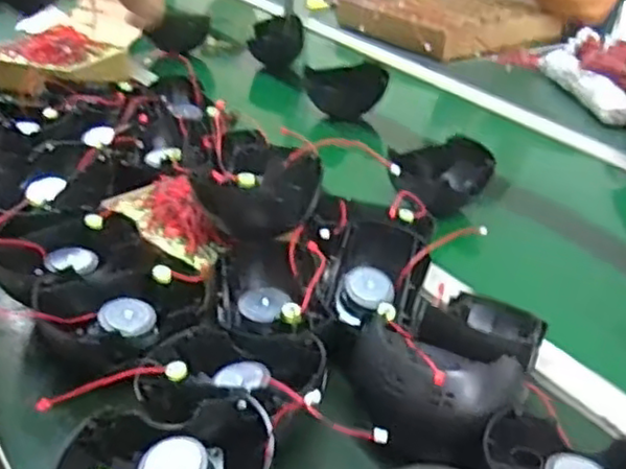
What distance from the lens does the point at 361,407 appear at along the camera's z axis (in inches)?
20.14

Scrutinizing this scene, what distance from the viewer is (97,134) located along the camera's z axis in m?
0.885

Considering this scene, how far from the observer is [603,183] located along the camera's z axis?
3.919ft

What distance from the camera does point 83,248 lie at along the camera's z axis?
0.679m

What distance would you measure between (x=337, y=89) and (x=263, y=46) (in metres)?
0.275

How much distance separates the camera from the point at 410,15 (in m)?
1.437

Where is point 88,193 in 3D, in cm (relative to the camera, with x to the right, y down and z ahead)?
(-23.0, -4.0, 74.9)

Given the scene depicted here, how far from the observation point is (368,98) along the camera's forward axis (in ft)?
3.578

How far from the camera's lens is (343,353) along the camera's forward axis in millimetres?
561

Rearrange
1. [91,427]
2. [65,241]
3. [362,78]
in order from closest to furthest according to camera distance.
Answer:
1. [91,427]
2. [65,241]
3. [362,78]

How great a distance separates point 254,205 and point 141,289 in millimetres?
125

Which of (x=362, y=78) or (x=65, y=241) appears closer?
(x=65, y=241)

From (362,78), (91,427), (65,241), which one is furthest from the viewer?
(362,78)

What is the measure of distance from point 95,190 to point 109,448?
351mm

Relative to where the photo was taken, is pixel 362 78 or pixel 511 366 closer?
pixel 511 366

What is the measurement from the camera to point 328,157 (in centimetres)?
108.5

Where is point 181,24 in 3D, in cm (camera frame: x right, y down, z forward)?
(-23.3, -37.3, 131.4)

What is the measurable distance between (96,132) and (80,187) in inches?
6.24

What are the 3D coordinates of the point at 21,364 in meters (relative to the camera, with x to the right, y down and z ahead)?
(-0.243, 0.110, 0.600)

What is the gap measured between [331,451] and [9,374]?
0.931ft

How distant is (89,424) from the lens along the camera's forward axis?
45.7 centimetres

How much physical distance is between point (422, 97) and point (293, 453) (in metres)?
1.220
